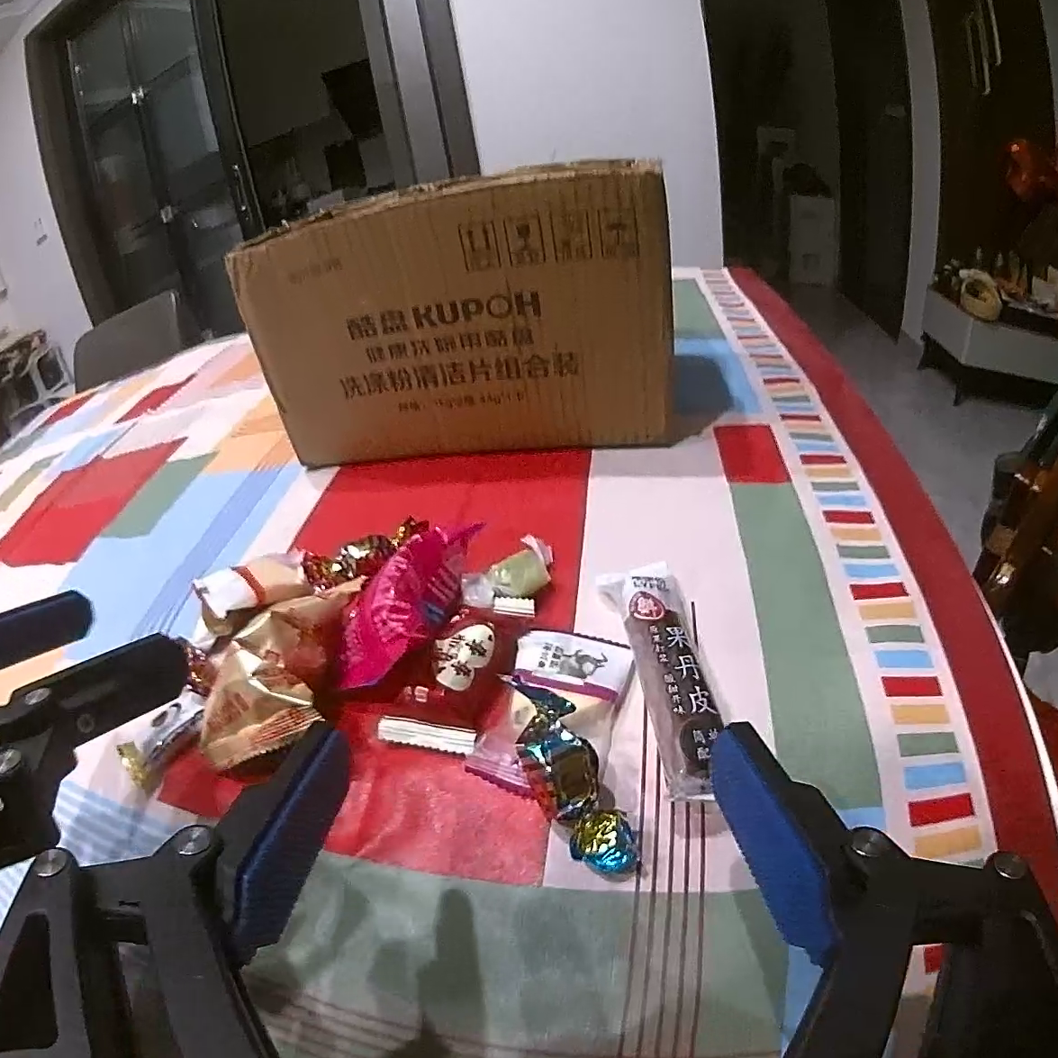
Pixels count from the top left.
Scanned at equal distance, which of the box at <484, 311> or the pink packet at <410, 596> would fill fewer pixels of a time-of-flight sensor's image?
The pink packet.
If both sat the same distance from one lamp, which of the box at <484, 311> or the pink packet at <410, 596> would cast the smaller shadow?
The pink packet.
